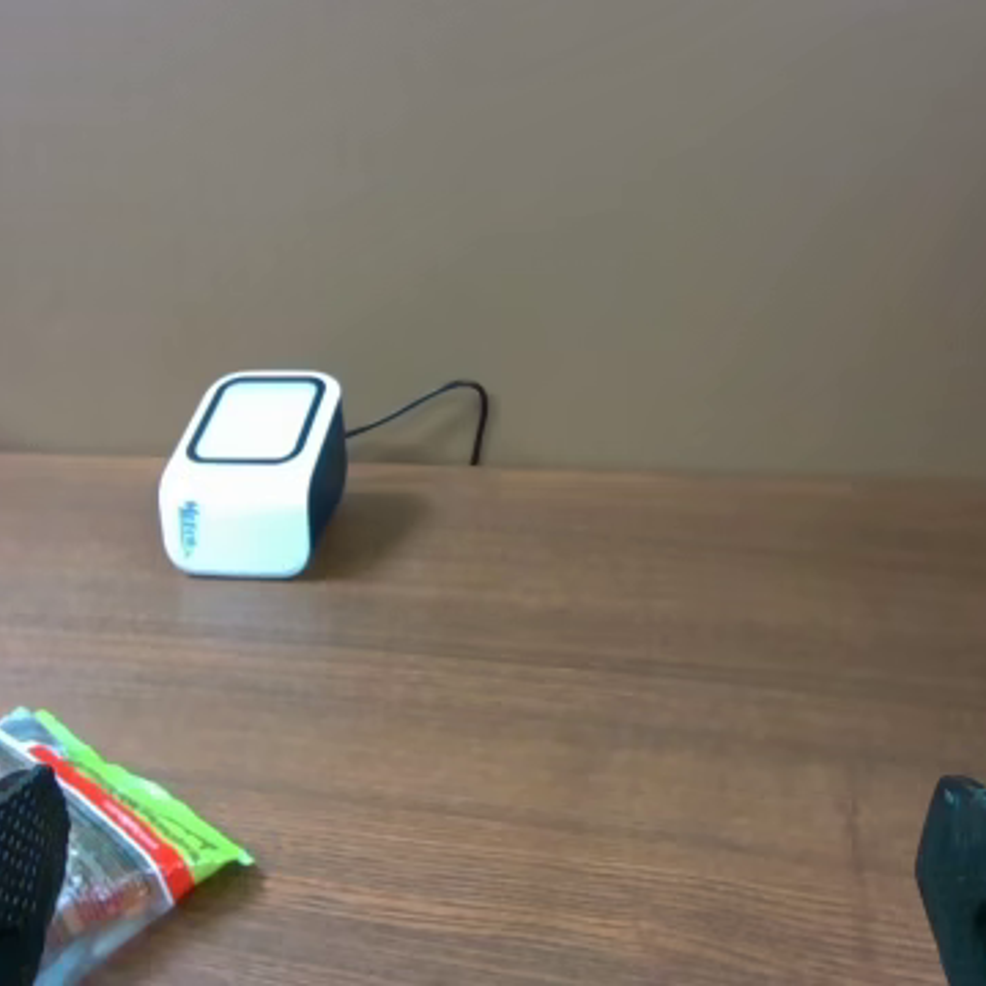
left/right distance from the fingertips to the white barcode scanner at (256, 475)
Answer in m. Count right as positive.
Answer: -0.135
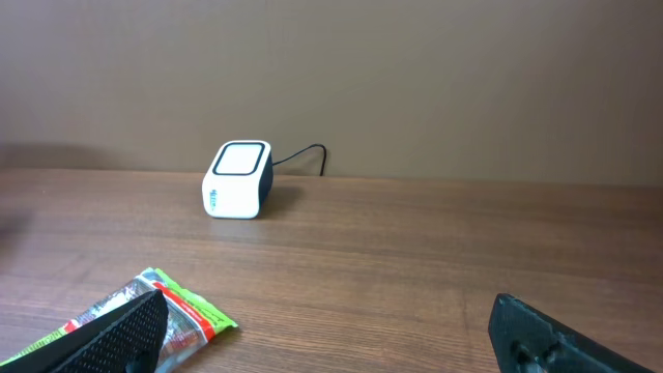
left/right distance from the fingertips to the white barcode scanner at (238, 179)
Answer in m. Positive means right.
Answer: -0.135
